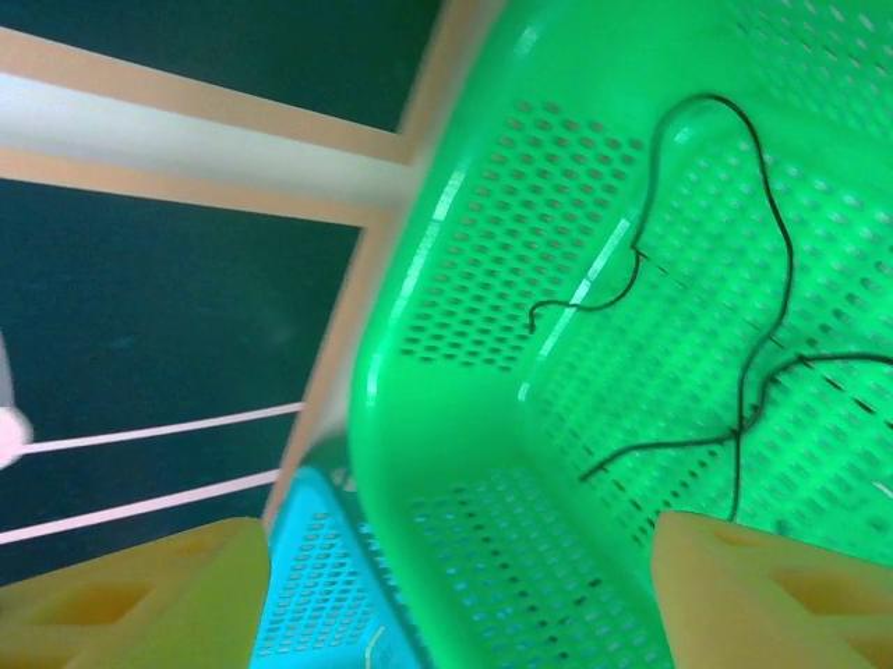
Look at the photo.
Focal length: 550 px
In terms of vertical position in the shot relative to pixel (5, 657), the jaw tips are further up.
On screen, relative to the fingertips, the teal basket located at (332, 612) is lower.
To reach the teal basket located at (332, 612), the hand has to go left.
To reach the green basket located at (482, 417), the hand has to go right.
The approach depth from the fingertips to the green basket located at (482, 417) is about 17.9 centimetres.
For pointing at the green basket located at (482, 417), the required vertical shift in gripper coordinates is down.
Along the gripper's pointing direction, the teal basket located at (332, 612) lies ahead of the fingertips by 20.3 centimetres.
